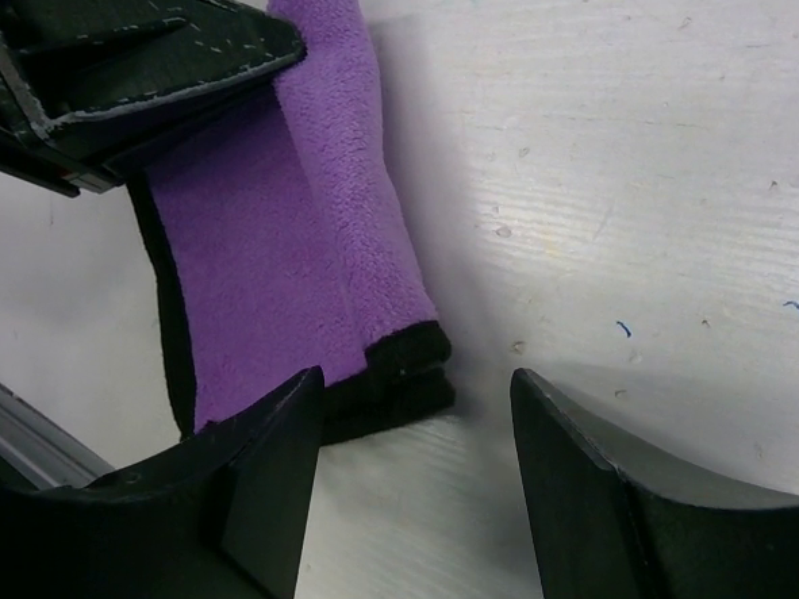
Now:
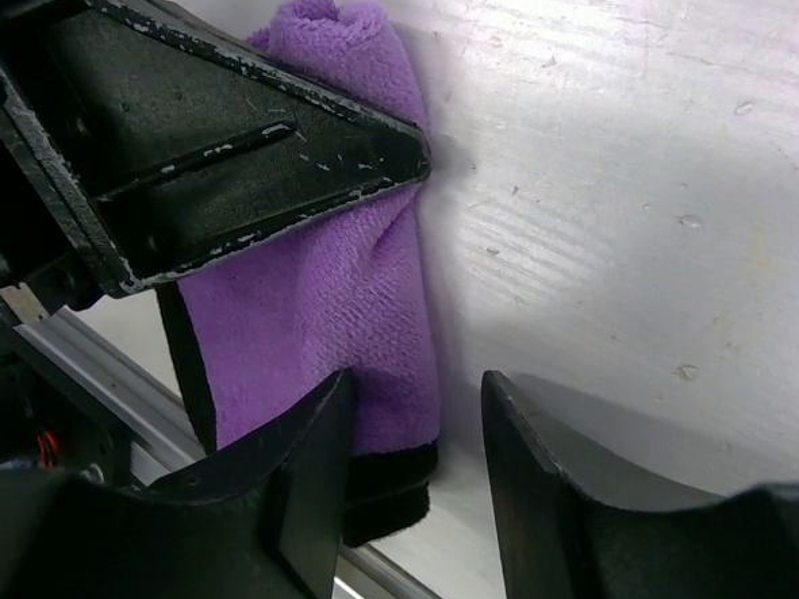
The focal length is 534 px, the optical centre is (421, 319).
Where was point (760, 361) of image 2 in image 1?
[566, 327]
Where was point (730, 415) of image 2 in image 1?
[554, 377]
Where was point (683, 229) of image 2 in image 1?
[501, 239]
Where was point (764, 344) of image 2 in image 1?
[566, 312]
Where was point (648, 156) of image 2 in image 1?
[474, 194]
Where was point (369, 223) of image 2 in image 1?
moved
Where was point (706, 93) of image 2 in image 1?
[503, 149]
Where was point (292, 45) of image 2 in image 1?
moved
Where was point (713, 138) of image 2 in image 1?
[511, 175]
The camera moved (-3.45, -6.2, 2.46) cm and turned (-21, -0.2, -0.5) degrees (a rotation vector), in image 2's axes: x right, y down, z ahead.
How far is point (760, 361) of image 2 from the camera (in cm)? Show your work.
In image 1: (566, 327)
Lens distortion: small
Corrected for the turn = (566, 327) rotated by (21, 0.2, 0.5) degrees = (578, 124)
Parallax in y = 124 - 361 = -237 px
Pixels from centre = 124 - 319 = -195 px
Depth = (focal length * move down - pixels from centre * move ahead) / parallax = (534 * (-6.2) - (-195) * 2.46) / (-237) = (-3310.8 - (-479.7)) / (-237) = -2831.1 / (-237) = 11.9 cm
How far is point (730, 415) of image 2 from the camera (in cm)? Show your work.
In image 1: (554, 377)
Lens distortion: small
Corrected for the turn = (554, 377) rotated by (21, 0.2, 0.5) degrees = (560, 179)
Parallax in y = 179 - 415 = -236 px
Pixels from centre = 179 - 319 = -140 px
Depth = (focal length * move down - pixels from centre * move ahead) / parallax = (534 * (-6.2) - (-140) * 2.46) / (-236) = (-3310.8 - (-344.4)) / (-236) = -2966.4 / (-236) = 12.6 cm
